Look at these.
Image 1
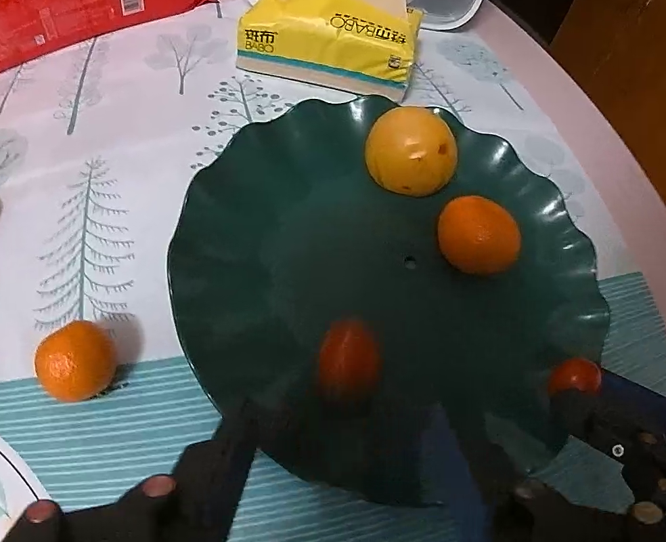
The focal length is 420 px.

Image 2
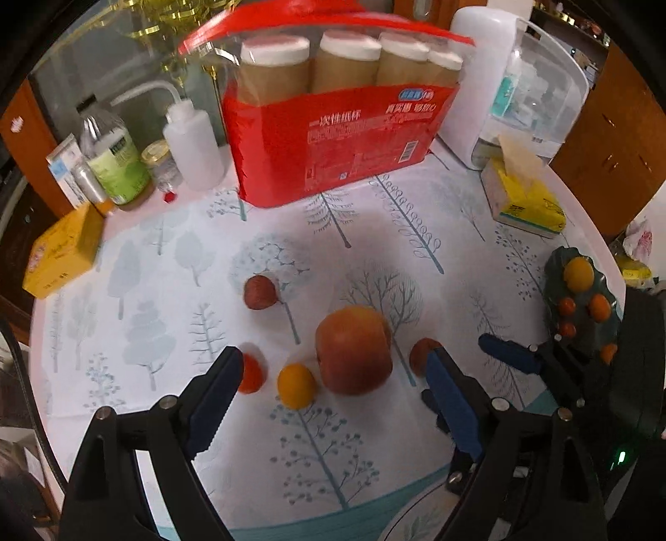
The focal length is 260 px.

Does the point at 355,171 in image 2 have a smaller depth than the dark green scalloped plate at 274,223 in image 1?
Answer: no
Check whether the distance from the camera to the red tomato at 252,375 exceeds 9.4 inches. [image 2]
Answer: no
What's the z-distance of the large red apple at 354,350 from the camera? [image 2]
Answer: 6.5 inches
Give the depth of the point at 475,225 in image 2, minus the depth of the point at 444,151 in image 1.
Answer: 3.1 inches
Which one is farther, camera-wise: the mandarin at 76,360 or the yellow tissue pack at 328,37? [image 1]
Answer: the yellow tissue pack
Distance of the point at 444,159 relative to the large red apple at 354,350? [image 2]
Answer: 14.3 inches
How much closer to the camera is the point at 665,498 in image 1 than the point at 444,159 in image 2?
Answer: 11.2 inches
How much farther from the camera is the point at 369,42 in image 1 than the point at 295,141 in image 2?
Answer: 2.4 inches
